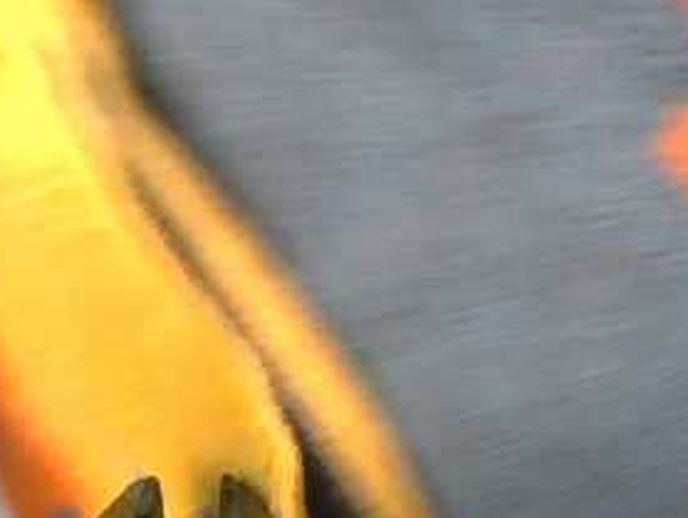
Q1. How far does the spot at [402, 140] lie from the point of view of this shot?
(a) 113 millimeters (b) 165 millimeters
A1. a

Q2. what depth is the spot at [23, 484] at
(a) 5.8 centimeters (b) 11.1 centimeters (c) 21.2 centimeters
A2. c

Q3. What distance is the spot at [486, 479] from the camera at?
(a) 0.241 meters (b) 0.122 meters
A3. b

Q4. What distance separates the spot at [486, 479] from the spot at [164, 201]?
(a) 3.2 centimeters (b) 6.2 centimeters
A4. b

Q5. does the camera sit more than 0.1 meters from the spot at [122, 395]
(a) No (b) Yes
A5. b

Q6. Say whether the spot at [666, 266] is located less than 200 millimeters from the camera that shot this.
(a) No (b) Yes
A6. b

